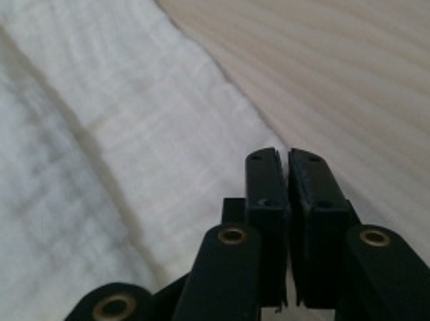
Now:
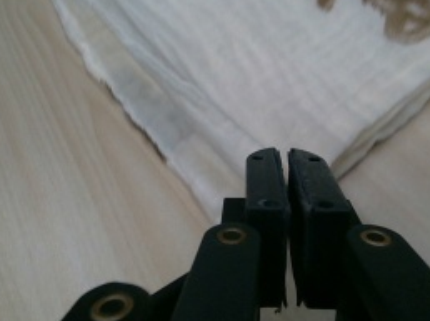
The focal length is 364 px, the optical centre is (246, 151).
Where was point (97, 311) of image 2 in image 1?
on the gripper
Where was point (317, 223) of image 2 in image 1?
on the gripper
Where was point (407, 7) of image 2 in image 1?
out of view
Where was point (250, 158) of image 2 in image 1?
on the gripper
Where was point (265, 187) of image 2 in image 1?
on the gripper
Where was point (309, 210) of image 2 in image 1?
on the gripper
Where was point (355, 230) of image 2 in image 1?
on the gripper
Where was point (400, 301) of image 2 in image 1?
on the gripper
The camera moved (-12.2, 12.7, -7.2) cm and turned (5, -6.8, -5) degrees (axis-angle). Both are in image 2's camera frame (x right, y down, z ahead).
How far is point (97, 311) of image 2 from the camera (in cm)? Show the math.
Same point in image 1: it moves with the camera, so can't triangulate
Estimated depth ≈ 5.5 cm
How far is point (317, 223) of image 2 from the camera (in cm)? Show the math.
Same point in image 1: it moves with the camera, so can't triangulate
Estimated depth ≈ 7.2 cm
